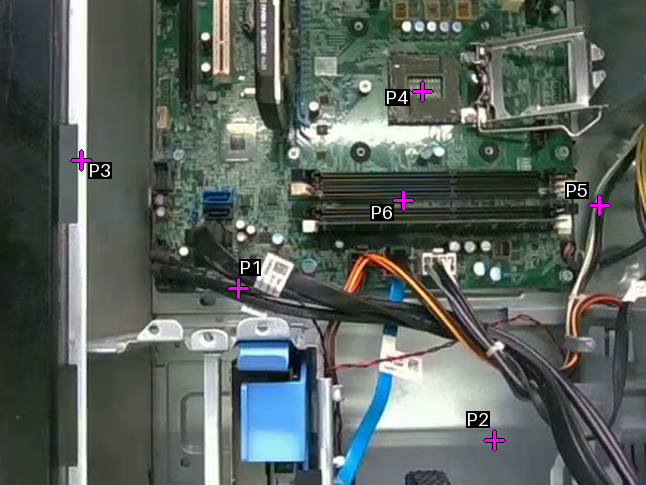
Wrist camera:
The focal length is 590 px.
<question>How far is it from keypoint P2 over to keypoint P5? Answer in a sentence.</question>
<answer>A string stretched from keypoint P2 to keypoint P5 would measure 15.2 centimeters.</answer>
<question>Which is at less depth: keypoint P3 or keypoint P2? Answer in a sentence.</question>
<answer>When keypoint P3 and keypoint P2 are compared by distance to the camera, the closer is keypoint P3.</answer>
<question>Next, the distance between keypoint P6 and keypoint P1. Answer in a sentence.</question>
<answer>Keypoint P1 lies at a distance from keypoint P6 of about 10.9 centimeters.</answer>
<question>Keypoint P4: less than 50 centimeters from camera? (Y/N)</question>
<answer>Y</answer>
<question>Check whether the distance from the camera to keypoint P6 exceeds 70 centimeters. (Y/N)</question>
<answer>N</answer>
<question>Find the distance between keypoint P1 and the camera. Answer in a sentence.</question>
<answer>In camera coordinates, keypoint P1 has a depth of 27.8 centimeters.</answer>
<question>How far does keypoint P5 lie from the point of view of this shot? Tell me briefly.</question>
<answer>Measured from the camera, keypoint P5 is 33.7 centimeters away.</answer>
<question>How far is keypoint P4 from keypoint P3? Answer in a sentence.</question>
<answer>A straight line from keypoint P4 to keypoint P3 would be 21.7 centimeters long.</answer>
